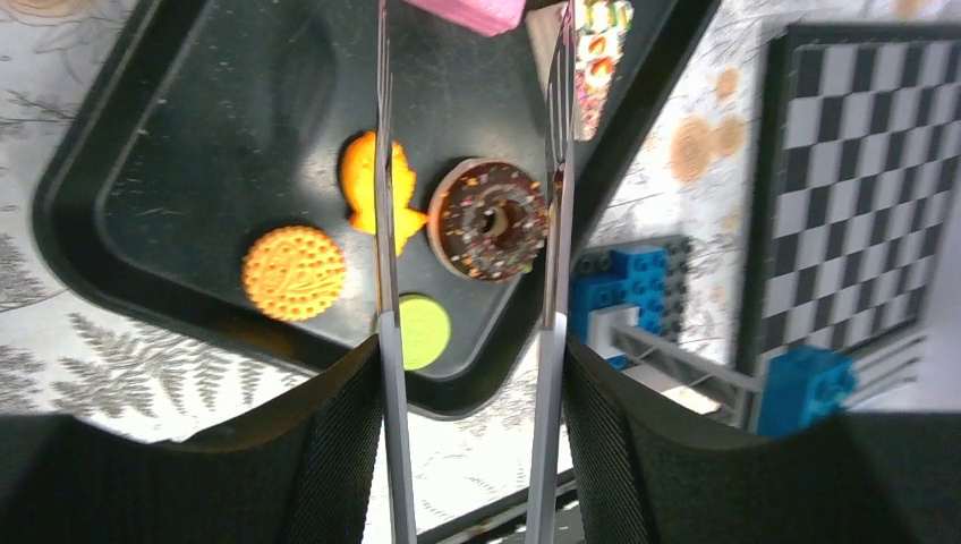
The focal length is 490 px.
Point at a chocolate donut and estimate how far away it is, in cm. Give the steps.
Pixel: (488, 204)
Edge pixels: (488, 160), (488, 280)
Size in the image = 280 - 160 = 120 px
Real size ~ 6.4 cm
Depth = focal length * real size / size in the image = 490 * 6.4 / 120 = 26.1 cm
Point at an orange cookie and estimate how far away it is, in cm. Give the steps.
Pixel: (295, 269)
Edge pixels: (243, 273), (343, 273)
Size in the image = 343 - 243 = 100 px
Real size ~ 4.6 cm
Depth = focal length * real size / size in the image = 490 * 4.6 / 100 = 22.5 cm
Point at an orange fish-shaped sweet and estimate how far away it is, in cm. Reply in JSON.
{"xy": [358, 155], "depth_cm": 23.2}
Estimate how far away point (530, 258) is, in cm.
27.5
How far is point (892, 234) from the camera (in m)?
0.478
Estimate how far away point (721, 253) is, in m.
0.398
